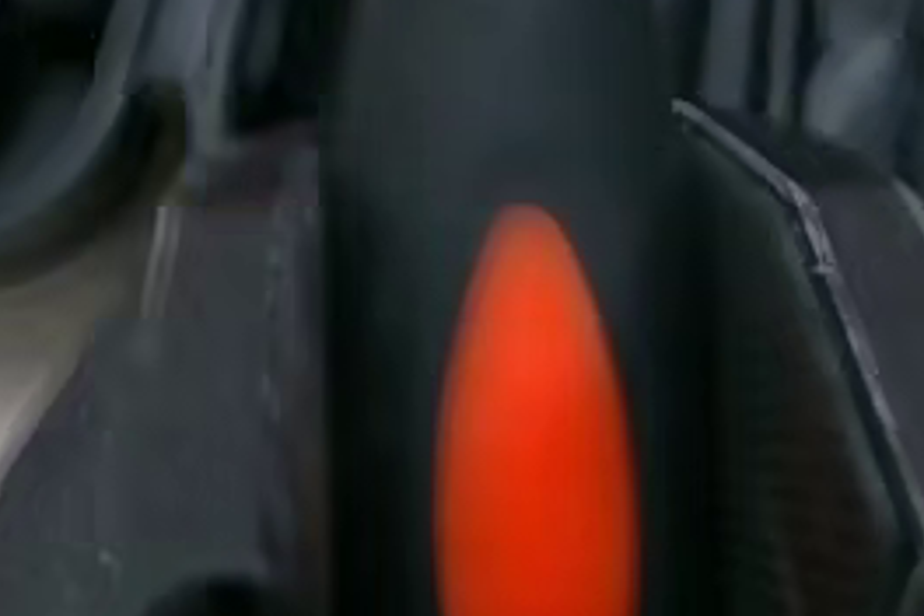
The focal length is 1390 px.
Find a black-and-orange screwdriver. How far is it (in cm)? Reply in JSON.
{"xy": [502, 442], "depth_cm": 7.3}
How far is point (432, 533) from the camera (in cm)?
7.3
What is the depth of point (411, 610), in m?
0.074
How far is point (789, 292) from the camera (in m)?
0.070
